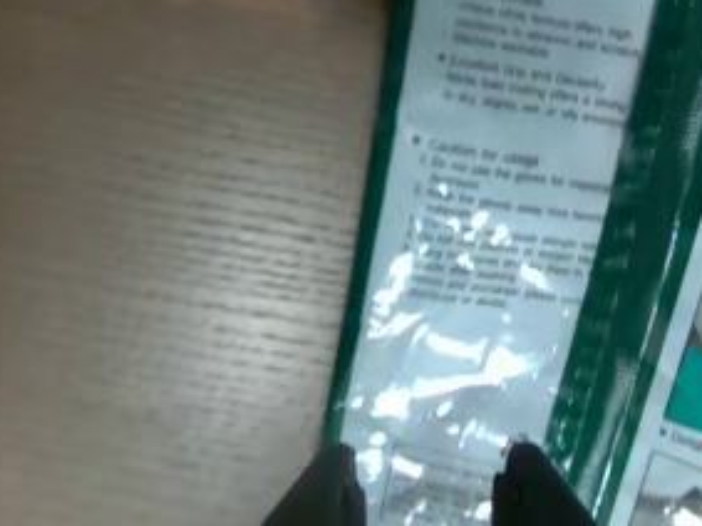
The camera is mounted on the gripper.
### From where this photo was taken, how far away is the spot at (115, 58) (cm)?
18.4

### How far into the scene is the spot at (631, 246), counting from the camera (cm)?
17.4

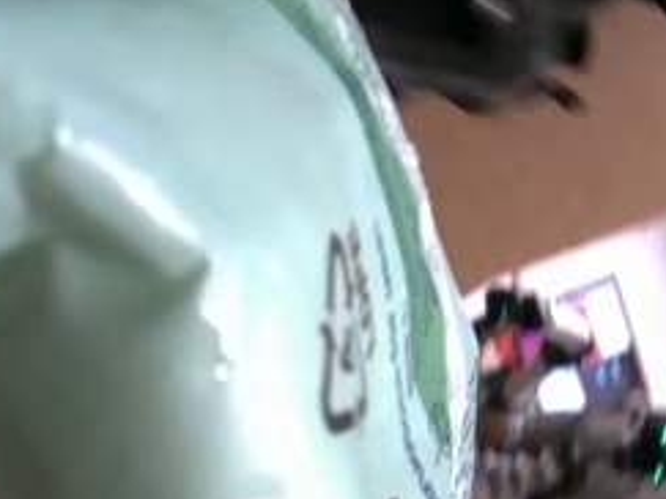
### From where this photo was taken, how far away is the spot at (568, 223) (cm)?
93.0

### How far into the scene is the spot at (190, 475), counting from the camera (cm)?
5.6

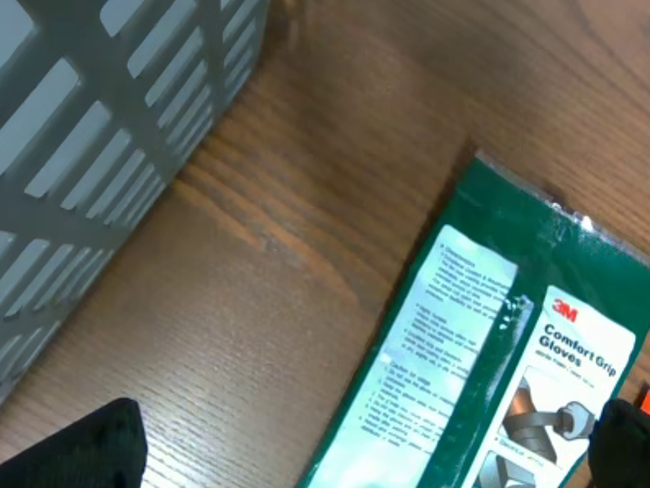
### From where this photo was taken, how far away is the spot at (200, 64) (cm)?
17.5

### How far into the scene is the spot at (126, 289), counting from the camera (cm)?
28.6

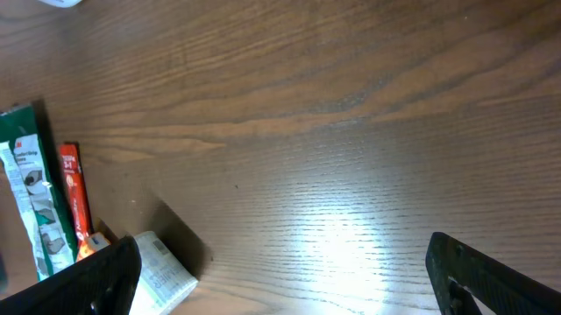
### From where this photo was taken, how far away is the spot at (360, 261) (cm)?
25.4

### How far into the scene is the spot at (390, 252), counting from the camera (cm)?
24.2

